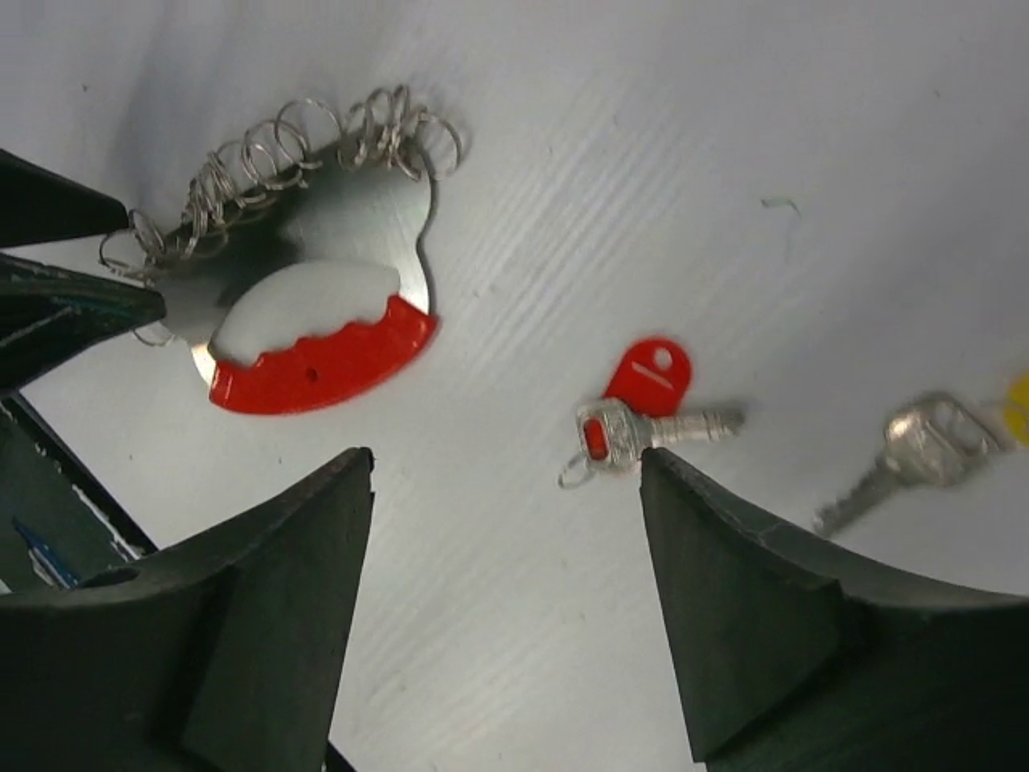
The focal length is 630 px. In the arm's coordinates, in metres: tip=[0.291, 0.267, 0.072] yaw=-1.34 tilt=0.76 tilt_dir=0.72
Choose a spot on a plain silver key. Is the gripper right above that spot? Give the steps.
Plain silver key: pixel (627, 433)
Going straight down, the gripper lands at: (584, 399)
Offset right in the image: about 0.015 m
Offset up in the image: about -0.009 m
Image right, in the arm's axes = (cos(yaw), sin(yaw)) = (cos(-1.34), sin(-1.34)) = (0.229, -0.973)
Image up, in the arm's axes = (-sin(yaw), cos(yaw)) = (0.973, 0.229)
Move = offset right * image right + offset up * image up = 0.015 * (0.229, -0.973) + (-0.009) * (0.973, 0.229) = (-0.005, -0.017) m
Goal = tip + move = (0.291, 0.267) + (-0.005, -0.017) = (0.286, 0.250) m
Length of the move = sqrt((-0.005)^2 + (-0.017)^2) = 0.018 m
Lined up (within 0.02 m)? 0.018 < 0.02, so yes
